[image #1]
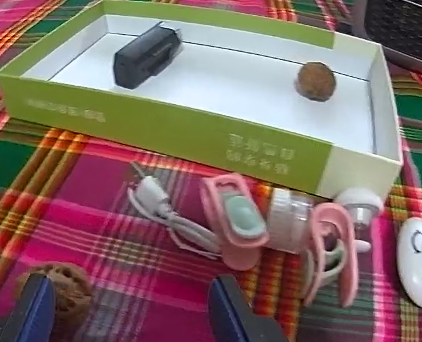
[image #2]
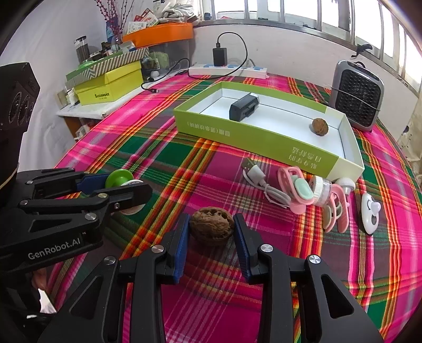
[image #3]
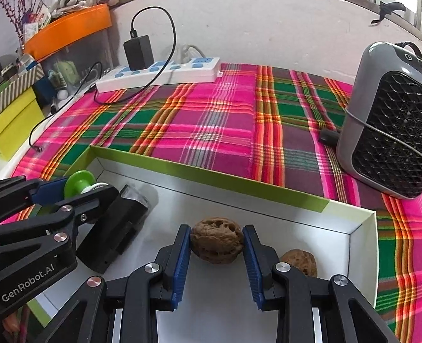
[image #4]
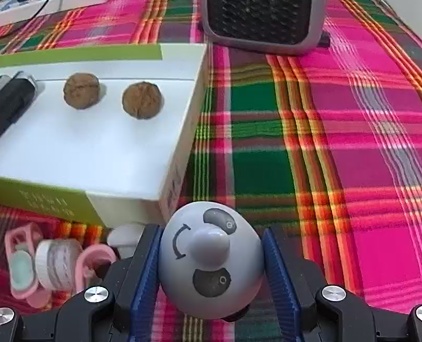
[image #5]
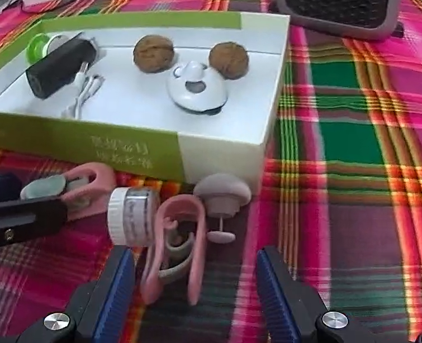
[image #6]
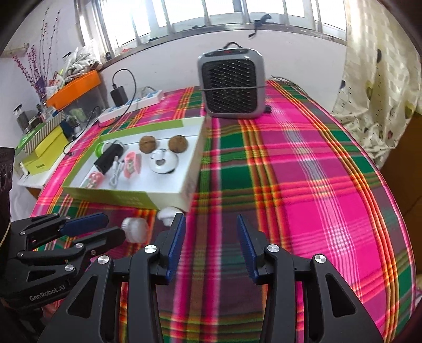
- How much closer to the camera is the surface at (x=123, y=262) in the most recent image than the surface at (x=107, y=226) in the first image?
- 11.1 cm
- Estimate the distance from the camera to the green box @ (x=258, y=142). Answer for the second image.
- 16.7 cm
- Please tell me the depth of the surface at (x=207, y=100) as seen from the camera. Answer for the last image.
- 27.3 cm
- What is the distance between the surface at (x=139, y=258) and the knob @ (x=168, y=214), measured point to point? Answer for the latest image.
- 8.1 cm
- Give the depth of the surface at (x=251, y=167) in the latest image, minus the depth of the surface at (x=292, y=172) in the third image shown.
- 3.6 cm
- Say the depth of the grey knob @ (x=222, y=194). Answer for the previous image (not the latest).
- 14.9 cm
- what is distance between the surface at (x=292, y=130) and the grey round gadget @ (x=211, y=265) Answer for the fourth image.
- 14.4 cm
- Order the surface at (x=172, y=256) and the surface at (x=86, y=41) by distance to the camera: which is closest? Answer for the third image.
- the surface at (x=172, y=256)
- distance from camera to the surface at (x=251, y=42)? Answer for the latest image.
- 39.7 cm
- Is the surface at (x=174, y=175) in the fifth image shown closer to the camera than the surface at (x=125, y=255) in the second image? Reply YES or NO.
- NO
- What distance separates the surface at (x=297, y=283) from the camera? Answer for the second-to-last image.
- 9.5 cm
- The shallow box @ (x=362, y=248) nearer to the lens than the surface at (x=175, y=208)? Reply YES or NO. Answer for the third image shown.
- YES
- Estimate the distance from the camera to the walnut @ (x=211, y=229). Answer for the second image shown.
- 10.0 cm
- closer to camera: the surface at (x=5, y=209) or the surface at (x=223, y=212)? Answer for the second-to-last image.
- the surface at (x=5, y=209)
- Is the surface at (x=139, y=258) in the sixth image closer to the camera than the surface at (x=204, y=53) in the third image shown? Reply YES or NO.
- YES
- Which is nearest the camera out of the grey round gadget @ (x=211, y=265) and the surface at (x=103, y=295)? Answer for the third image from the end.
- the surface at (x=103, y=295)
